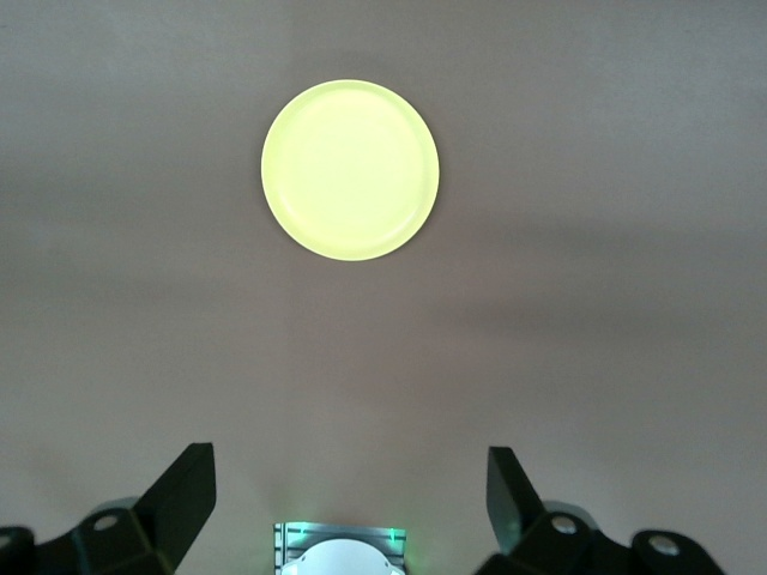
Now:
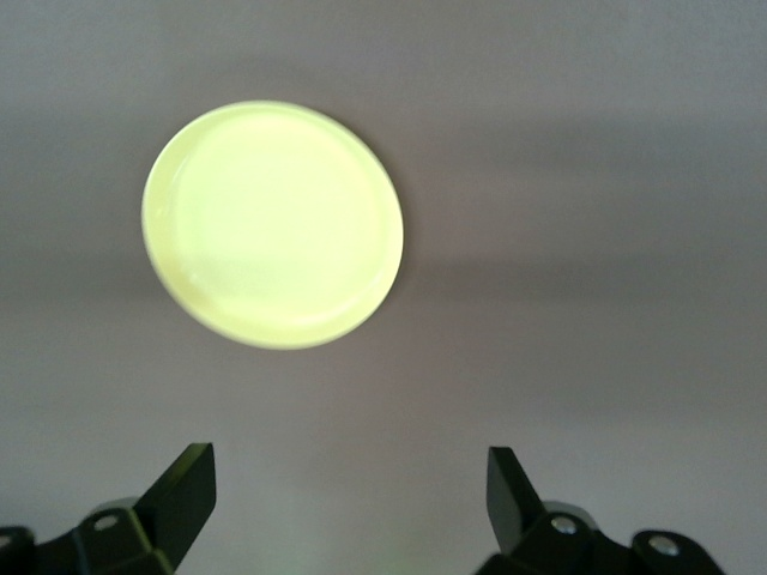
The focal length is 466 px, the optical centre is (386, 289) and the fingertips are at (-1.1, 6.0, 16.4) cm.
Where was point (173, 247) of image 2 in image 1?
[275, 177]
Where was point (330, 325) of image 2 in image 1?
[371, 246]
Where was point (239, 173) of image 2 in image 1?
[331, 128]
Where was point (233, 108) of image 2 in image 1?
[337, 82]
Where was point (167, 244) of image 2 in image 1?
[271, 175]
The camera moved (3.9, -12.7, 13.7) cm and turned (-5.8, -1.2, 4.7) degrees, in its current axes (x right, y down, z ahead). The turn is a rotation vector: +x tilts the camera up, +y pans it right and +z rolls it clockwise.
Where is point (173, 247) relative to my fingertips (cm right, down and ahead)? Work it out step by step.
Same point in image 1: (275, 177)
Lens distortion: small
With the camera's turn undone = (275, 177) rotated by (5.8, 1.2, -4.7) degrees = (271, 136)
Disparity in y = 136 - 247 = -111 px
Pixels from centre = 136 - 289 = -153 px
Depth = (focal length * move down - pixels from centre * move ahead) / disparity = (466 * (-12.7) - (-153) * 13.7) / (-111) = (-5918.2 - (-2096.1)) / (-111) = -3822.1 / (-111) = 34.4 cm
Right of the camera ~ -15.9 cm
Down from the camera ~ -3.1 cm
Offset = (right, down, depth) - fingertips = (-15.9, -3.1, 34.4) - (-1.1, 6.0, 16.4) = (-14.8, -9.1, 18.0) cm
Between the fingers? no
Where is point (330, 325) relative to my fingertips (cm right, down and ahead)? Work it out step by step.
Same point in image 1: (371, 246)
Lens distortion: small
With the camera's turn undone = (371, 246) rotated by (5.8, 1.2, -4.7) degrees = (375, 199)
Disparity in y = 199 - 325 = -126 px
Pixels from centre = 199 - 289 = -90 px
Depth = (focal length * move down - pixels from centre * move ahead) / disparity = (466 * (-12.7) - (-90) * 13.7) / (-126) = (-5918.2 - (-1233)) / (-126) = -4685.2 / (-126) = 37.2 cm
Right of the camera = (x - centre x) * depth / focal length = (330 - 386) * 37.2 / 466 = -4.5 cm
Down from the camera = (y - centre y) * depth / focal length = (325 - 289) * 37.2 / 466 = 2.9 cm
Offset = (right, down, depth) - fingertips = (-4.5, 2.9, 37.2) - (-1.1, 6.0, 16.4) = (-3.4, -3.1, 20.8) cm
Between the fingers? no
